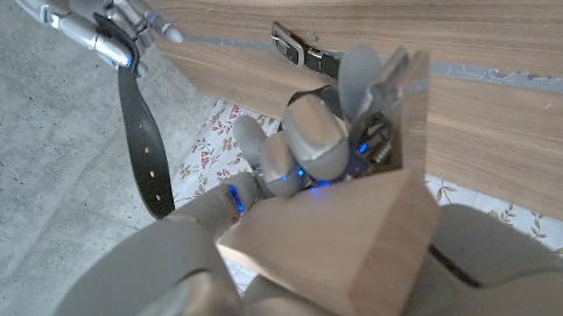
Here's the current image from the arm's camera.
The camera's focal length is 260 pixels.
Measure the straight-line distance from the surface at [476, 159] to the surface at [75, 218].
40.8 in
Measure the straight-line distance from the surface at [171, 76] to the surface at [246, 29].
21.1 in
Measure the straight-line distance from the surface at [413, 22] to the surface at [324, 29].
4.7 in
Work out how far the surface at [131, 170] is from the camera's viewpoint.
35.3 in
Who is nearer to the camera, the surface at [246, 29] or the surface at [75, 218]?
the surface at [246, 29]
Estimate the camera's range to the surface at [171, 76].
36.1 in
depth from camera for the surface at [324, 29]
14.4 in
Let me know the depth of the surface at [413, 22].
11.0 in
